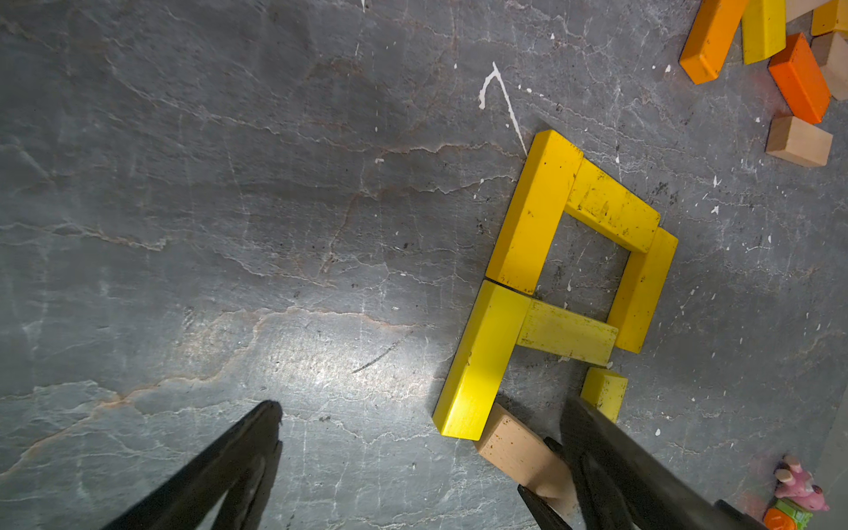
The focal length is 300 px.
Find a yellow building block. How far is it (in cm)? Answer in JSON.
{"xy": [552, 164], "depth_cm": 17.6}
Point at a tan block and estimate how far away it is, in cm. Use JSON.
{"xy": [510, 446], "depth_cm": 19.2}
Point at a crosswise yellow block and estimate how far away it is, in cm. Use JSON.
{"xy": [487, 343], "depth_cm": 17.9}
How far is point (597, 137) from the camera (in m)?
0.206
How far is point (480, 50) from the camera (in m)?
0.166
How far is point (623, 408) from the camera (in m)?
0.261
